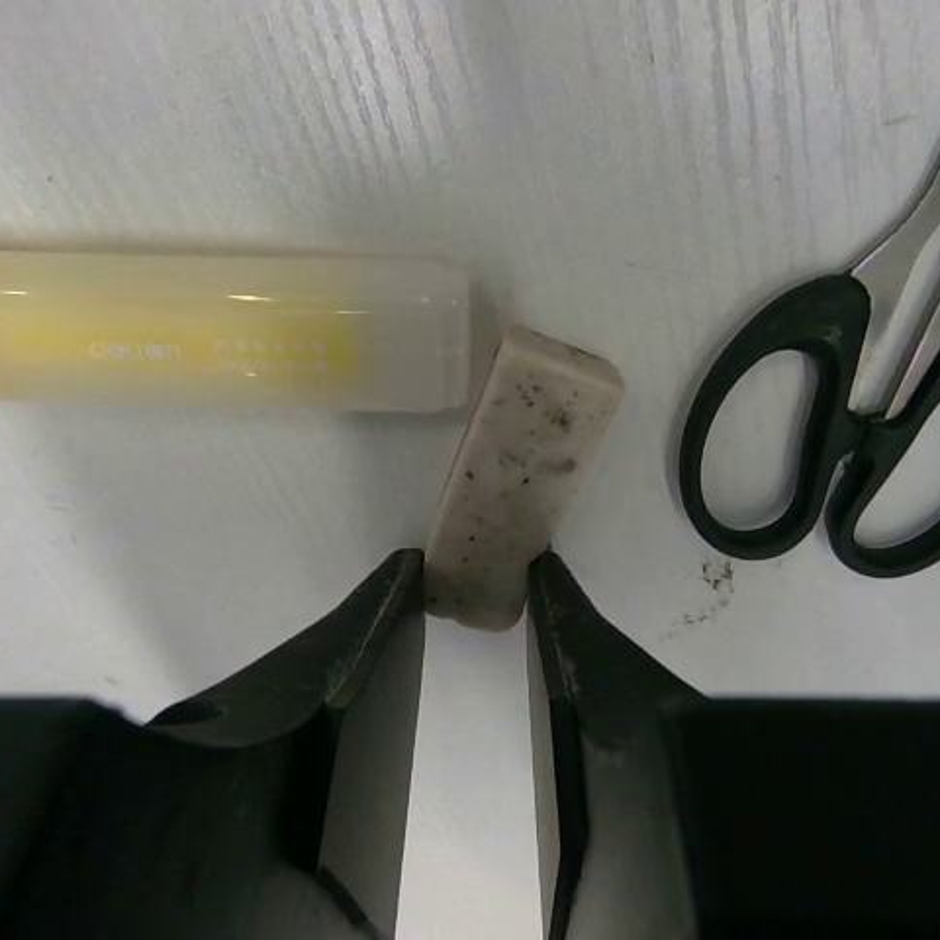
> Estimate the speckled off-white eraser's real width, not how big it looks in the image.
about 2.0 centimeters
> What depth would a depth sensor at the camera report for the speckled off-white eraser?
about 12.7 centimeters
